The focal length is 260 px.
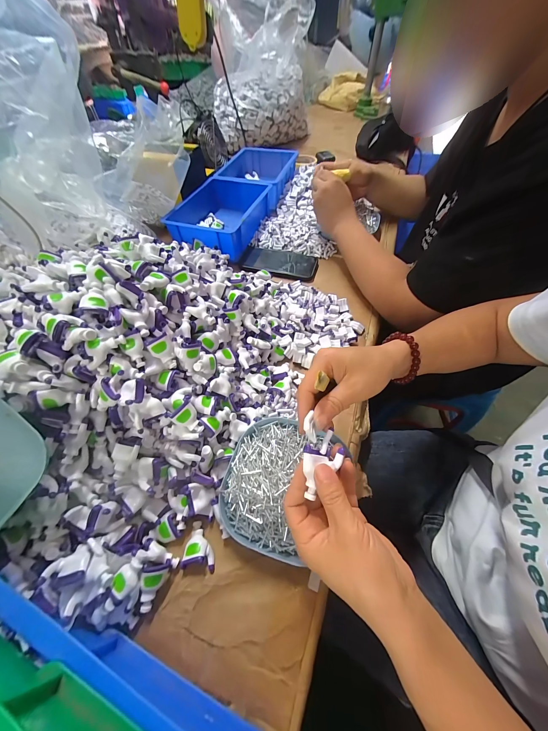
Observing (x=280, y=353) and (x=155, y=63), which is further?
(x=155, y=63)

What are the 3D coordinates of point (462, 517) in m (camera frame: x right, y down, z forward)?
(0.237, 0.191, 0.327)

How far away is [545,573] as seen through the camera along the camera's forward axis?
0.18m

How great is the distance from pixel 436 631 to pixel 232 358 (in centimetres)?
31.2

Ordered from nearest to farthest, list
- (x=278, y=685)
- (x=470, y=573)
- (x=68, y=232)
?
(x=278, y=685), (x=470, y=573), (x=68, y=232)

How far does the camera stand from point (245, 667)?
0.23 meters

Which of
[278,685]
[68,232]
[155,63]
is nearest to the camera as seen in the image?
[278,685]

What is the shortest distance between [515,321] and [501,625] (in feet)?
0.99

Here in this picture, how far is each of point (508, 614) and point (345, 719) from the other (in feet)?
1.57

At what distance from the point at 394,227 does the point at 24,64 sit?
2.368 feet

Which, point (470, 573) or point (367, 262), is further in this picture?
point (367, 262)

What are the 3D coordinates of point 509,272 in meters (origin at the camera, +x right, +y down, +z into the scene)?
(0.318, -0.125, 0.352)

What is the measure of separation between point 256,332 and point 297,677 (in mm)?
369

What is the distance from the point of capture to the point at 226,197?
73.4cm

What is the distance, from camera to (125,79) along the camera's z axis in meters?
1.40

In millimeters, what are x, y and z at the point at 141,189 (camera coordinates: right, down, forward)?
(-285, -378, 557)

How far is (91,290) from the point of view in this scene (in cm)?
28.8

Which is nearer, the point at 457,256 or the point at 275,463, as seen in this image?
the point at 275,463

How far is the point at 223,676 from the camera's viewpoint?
0.760 feet

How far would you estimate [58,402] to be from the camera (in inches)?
10.32

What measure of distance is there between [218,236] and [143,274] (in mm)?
260

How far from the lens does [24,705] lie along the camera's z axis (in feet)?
0.51

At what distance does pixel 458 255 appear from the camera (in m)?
0.36
